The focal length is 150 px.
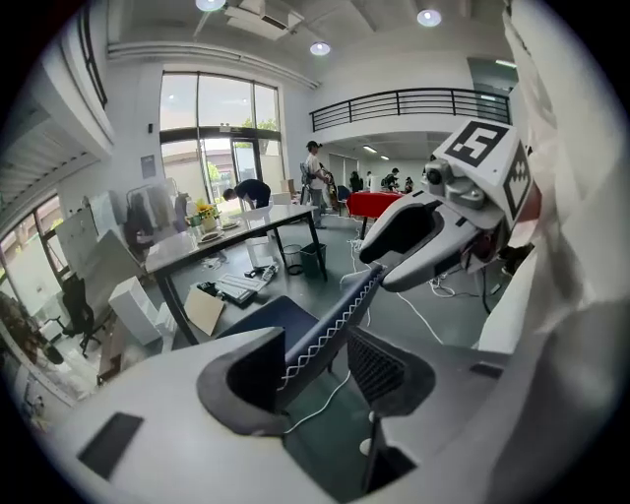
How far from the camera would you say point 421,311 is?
101.6cm

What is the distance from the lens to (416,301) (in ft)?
3.653

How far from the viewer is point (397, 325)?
951 millimetres

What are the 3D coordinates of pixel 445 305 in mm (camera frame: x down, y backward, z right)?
(461, -1009, 1104)

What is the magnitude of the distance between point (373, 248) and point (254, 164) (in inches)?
194.42

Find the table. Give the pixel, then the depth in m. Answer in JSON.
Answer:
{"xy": [226, 235], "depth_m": 0.673}

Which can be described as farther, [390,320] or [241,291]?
[241,291]

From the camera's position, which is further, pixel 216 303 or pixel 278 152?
pixel 278 152

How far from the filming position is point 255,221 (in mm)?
870

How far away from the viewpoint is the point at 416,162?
17.257 feet

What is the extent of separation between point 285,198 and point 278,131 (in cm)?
261.8

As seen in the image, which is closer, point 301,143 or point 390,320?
point 390,320

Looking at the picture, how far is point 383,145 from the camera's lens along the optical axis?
15.766 ft

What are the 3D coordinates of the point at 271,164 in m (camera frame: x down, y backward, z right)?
(-2.824, -4.251, -1.494)

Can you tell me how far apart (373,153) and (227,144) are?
5684 millimetres

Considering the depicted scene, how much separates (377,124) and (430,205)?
5.101m

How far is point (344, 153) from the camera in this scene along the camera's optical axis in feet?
19.236

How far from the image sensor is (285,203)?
3678 mm
